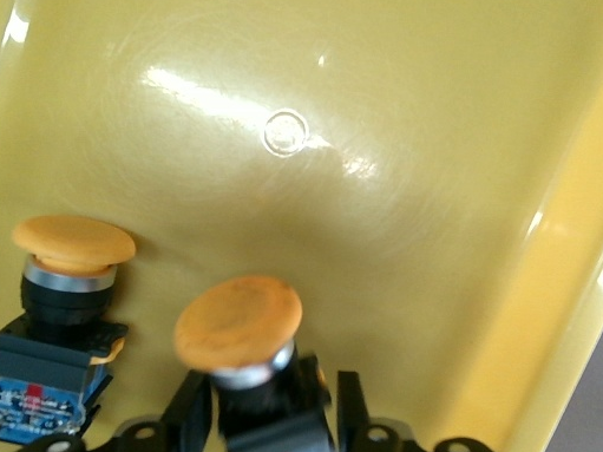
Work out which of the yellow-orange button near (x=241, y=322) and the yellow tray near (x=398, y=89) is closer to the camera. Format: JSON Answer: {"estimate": "yellow-orange button"}
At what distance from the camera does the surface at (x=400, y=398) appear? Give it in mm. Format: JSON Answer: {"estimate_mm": 192}
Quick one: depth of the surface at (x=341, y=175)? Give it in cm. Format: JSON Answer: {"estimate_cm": 17.8}
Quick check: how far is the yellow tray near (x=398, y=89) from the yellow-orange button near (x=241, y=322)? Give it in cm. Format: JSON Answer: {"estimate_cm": 10.5}
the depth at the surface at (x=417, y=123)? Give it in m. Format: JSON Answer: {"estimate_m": 0.177}
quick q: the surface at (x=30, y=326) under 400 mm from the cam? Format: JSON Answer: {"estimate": true}
